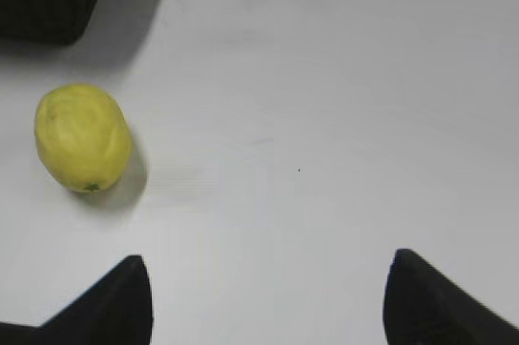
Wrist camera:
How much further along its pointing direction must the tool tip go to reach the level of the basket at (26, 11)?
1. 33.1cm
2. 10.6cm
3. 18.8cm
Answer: 1. 33.1cm
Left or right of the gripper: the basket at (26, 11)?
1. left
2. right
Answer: 1. left
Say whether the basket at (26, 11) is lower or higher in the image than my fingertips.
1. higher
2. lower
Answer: 1. higher
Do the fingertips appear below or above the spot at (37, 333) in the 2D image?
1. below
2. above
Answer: 2. above
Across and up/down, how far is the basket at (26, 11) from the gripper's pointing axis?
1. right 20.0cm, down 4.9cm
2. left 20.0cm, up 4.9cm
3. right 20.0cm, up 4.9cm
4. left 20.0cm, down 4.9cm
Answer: 2. left 20.0cm, up 4.9cm
